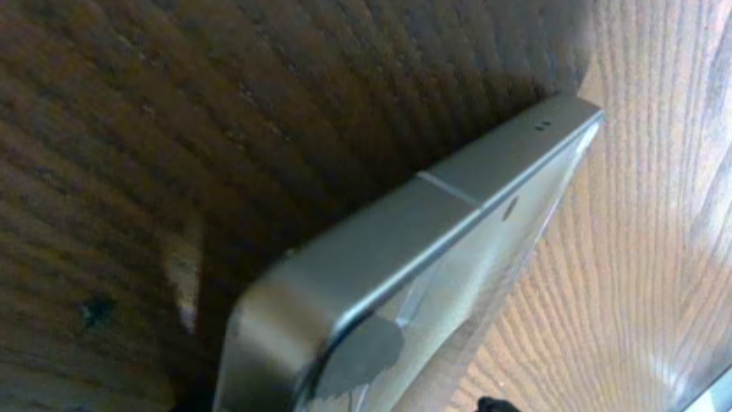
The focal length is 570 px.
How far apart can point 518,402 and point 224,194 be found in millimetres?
169

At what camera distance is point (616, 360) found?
0.260 meters

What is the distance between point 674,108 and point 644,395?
30.7cm

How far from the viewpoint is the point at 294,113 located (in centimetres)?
6.9

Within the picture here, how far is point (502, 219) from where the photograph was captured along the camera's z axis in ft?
0.276

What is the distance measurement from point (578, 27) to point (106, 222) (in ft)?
0.247

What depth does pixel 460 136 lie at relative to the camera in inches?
3.57

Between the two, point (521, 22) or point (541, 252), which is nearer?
point (521, 22)

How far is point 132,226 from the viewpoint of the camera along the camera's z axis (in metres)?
0.064

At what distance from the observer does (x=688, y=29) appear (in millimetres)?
114

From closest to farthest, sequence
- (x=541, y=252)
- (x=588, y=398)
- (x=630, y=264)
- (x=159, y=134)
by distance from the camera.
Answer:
(x=159, y=134) → (x=541, y=252) → (x=630, y=264) → (x=588, y=398)

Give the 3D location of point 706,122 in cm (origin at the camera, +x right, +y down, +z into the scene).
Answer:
(8.6, -2.1, 14.9)

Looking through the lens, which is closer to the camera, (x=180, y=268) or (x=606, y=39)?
(x=180, y=268)

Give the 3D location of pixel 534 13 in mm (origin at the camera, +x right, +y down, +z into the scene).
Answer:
(24, -28, 84)

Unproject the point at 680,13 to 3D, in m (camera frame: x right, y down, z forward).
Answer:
(0.058, -0.035, 0.109)

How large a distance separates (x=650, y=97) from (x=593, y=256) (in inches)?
2.07

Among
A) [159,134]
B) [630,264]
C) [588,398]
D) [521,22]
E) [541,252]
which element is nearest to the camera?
[159,134]

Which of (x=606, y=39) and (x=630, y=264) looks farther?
(x=630, y=264)

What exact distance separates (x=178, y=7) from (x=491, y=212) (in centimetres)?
4.6

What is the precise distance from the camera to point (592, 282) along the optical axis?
0.566 ft

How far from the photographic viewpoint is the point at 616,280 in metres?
0.185

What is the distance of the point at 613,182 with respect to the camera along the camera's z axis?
13.7 centimetres
